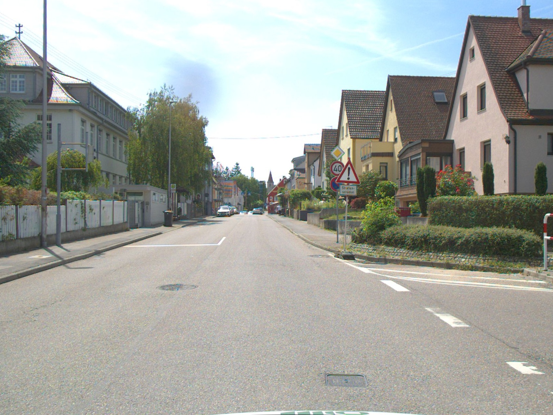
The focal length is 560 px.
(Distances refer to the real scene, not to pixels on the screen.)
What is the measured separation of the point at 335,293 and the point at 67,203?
52.7 ft

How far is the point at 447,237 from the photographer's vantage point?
50.1ft

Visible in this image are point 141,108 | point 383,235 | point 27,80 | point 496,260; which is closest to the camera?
point 496,260

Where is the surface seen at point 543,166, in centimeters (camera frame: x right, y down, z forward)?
(1116, -164, 2296)

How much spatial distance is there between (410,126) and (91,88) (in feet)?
83.9

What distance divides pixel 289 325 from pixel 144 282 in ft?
16.2

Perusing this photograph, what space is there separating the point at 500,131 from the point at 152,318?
2264 centimetres

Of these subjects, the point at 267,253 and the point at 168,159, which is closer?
the point at 267,253

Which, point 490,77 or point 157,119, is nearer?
point 490,77

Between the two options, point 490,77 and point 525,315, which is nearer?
point 525,315

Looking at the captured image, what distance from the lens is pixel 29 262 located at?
47.7 ft

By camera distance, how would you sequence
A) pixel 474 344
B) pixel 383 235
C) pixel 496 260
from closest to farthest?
pixel 474 344
pixel 496 260
pixel 383 235

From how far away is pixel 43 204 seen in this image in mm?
19666

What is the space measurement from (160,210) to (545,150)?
2890 cm

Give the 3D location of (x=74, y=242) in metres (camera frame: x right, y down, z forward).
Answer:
(-7.72, 1.29, 21.61)

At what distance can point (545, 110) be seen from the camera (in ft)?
82.8

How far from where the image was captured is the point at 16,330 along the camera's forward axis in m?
7.04

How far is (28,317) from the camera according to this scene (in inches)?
309

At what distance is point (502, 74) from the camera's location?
88.0 feet

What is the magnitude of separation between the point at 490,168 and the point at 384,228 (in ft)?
37.7

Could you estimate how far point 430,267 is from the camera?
14.3 meters

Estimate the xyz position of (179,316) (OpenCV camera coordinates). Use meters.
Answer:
(-1.30, 1.40, 7.57)

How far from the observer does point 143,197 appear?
1583 inches
